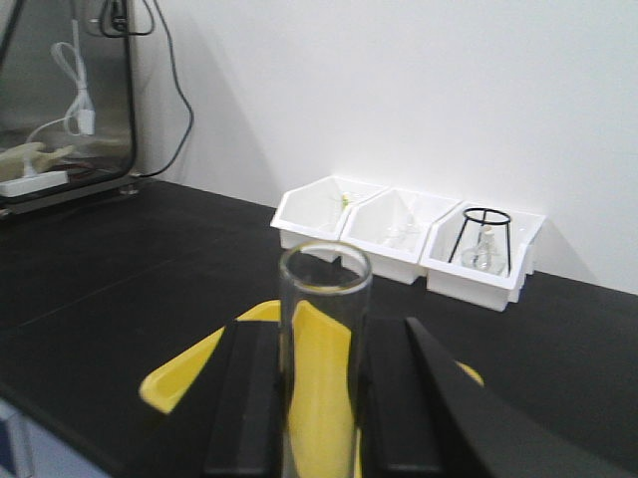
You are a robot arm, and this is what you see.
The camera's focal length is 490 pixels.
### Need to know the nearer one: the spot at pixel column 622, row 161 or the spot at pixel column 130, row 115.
spot at pixel column 622, row 161

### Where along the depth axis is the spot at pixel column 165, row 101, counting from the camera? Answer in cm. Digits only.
138.6

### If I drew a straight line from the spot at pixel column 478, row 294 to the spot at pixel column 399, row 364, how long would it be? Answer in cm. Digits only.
76.4

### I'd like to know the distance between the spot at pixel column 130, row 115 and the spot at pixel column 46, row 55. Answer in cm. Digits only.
23.0

